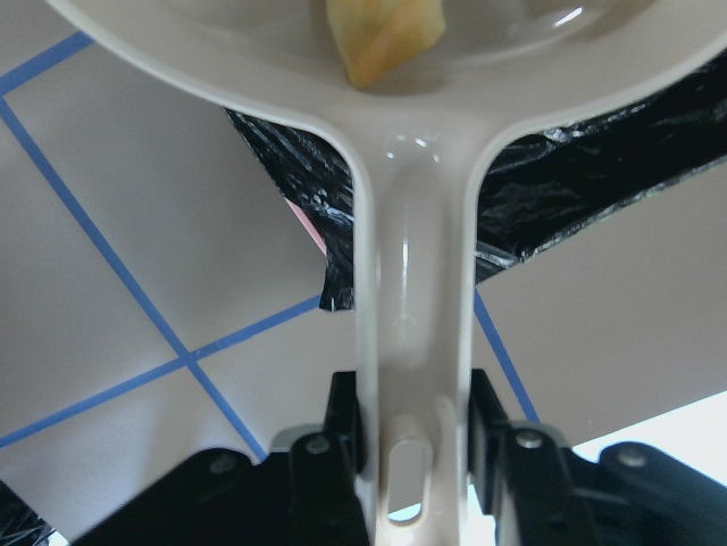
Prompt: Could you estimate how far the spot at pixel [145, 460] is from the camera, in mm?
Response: 480 mm

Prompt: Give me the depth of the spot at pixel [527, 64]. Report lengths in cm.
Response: 18.2 cm

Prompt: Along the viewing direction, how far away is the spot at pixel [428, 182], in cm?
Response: 14.9 cm

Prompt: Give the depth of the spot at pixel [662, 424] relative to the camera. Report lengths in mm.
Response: 473 mm

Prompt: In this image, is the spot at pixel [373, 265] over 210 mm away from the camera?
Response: No

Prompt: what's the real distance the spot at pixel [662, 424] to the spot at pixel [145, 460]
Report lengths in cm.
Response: 46.6 cm

